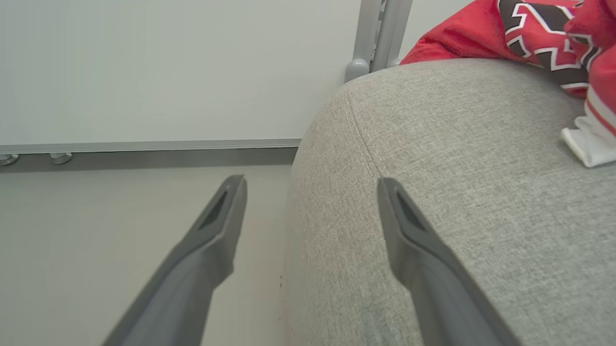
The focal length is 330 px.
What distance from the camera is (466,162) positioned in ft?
0.54

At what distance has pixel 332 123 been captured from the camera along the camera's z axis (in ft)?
0.82

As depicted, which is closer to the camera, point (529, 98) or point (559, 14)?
point (529, 98)

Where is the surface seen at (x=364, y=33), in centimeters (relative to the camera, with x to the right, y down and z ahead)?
(9.0, -22.1, 52.5)

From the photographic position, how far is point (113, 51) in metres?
0.49

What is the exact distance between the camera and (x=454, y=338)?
2.41 inches

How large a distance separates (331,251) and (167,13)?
0.45 metres

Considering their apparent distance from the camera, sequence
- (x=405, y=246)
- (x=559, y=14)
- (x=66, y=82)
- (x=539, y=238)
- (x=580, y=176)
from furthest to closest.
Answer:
(x=66, y=82) > (x=559, y=14) > (x=580, y=176) > (x=539, y=238) > (x=405, y=246)

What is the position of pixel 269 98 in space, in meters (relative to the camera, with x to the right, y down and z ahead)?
(-0.066, -0.131, 0.573)

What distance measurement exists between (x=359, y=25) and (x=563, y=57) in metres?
0.36

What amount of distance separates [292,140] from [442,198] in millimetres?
493

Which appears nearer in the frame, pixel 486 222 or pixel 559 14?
pixel 486 222

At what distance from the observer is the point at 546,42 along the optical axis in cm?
21.6

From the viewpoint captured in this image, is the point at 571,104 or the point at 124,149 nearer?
the point at 571,104

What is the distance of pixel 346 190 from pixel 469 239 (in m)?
0.08

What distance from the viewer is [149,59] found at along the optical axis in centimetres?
50.8

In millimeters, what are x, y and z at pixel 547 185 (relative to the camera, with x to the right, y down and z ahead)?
(105, 5, 143)

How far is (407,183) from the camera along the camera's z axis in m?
0.17

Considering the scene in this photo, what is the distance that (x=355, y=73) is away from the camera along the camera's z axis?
55.5 centimetres

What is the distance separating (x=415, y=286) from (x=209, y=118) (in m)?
0.56

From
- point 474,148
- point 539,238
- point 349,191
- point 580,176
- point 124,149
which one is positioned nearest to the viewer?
point 539,238

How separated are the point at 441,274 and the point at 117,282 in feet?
1.73

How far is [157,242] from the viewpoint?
53.2 centimetres
